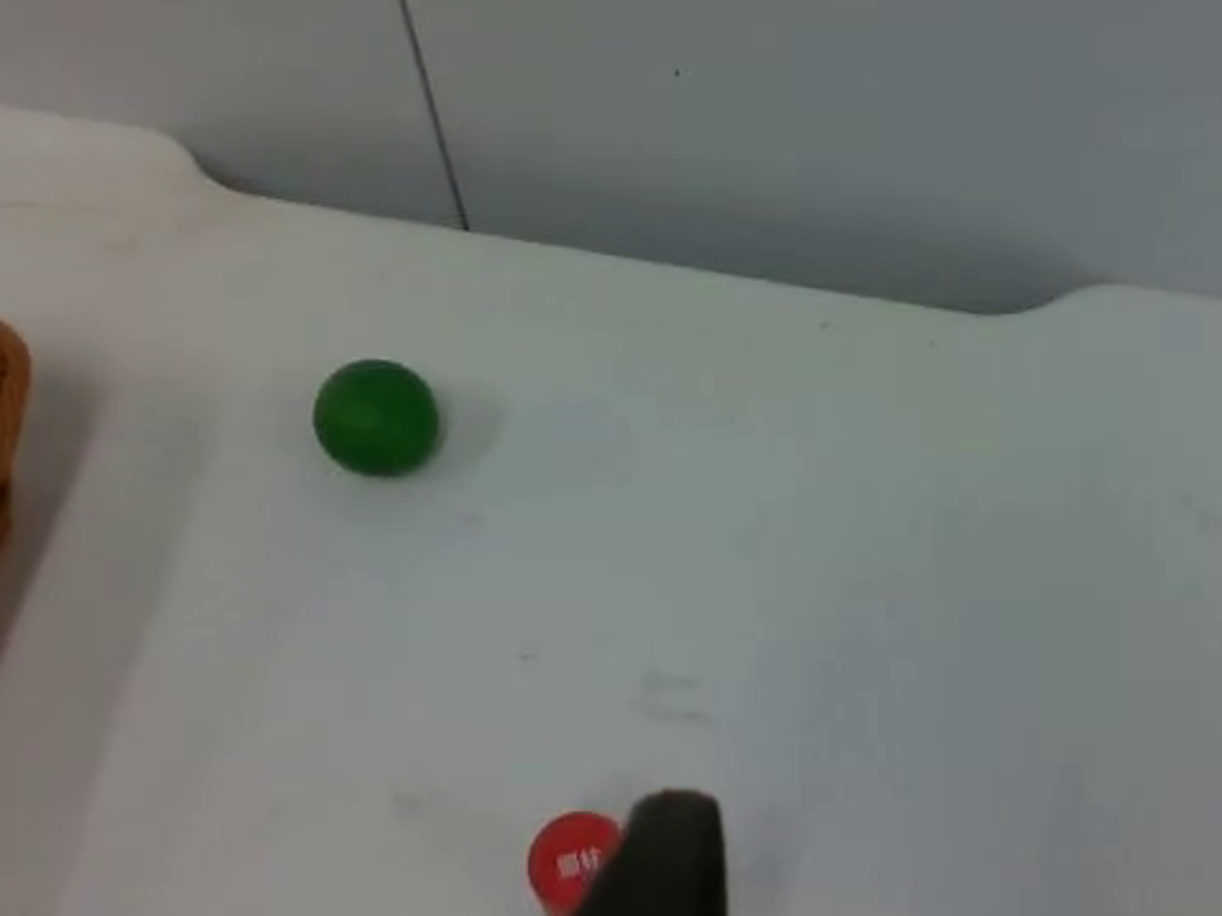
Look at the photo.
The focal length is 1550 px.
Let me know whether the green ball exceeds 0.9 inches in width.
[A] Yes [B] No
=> A
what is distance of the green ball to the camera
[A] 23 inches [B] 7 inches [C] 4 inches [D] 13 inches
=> A
